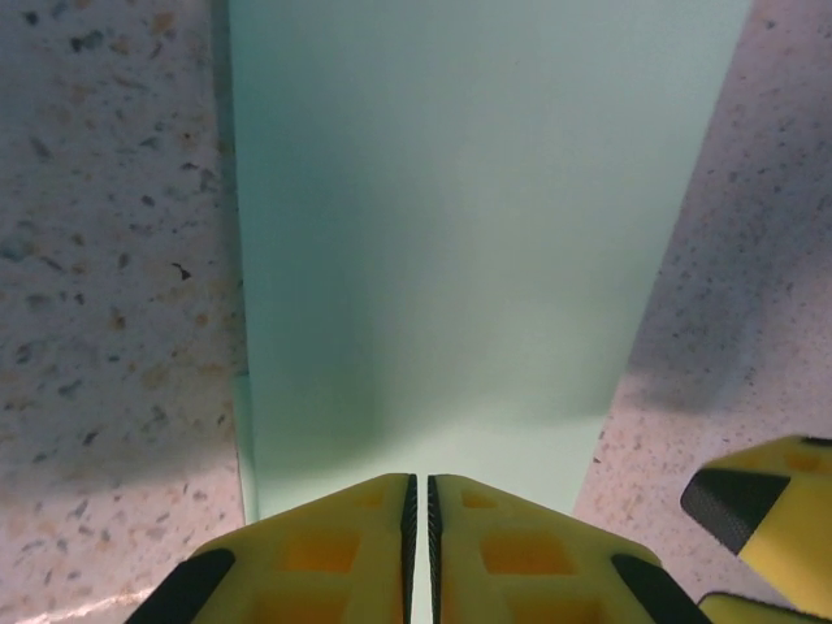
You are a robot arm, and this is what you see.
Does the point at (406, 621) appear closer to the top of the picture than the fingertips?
No.
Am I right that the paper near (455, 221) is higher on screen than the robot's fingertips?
Yes.
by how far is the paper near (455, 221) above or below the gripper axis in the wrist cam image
Up 0.042 meters.
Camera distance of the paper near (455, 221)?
0.104 meters.
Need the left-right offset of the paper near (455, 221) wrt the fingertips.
Right 0.006 meters.
